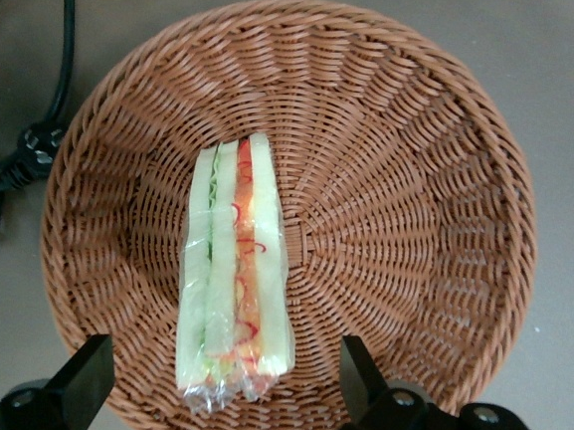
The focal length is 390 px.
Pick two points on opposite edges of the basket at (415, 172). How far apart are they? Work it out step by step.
Physical size ≈ 29.0 cm
Edges: (42, 224), (534, 224)
Size in pixels = 534 − 42 = 492 px
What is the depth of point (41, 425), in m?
0.091
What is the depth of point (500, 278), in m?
0.229
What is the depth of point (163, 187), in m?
0.268
